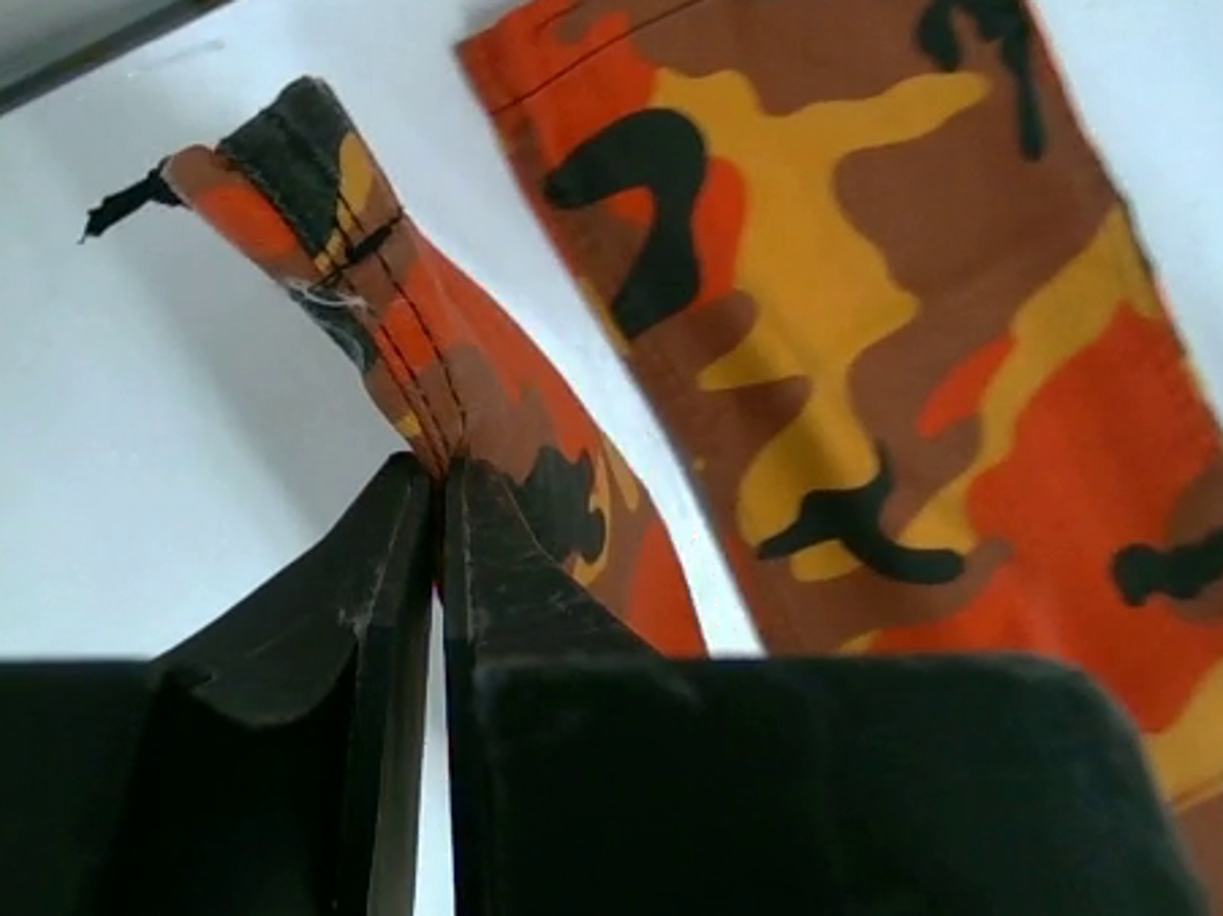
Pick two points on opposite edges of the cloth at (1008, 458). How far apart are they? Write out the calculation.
Real size ≈ 18.2 cm
Opposite edges: (742, 593), (1191, 367)
Size in the image = √((1191 − 742)² + (593 − 367)²) = 503 px
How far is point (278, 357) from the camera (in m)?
0.342
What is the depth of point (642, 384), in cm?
35.5
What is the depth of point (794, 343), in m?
0.358
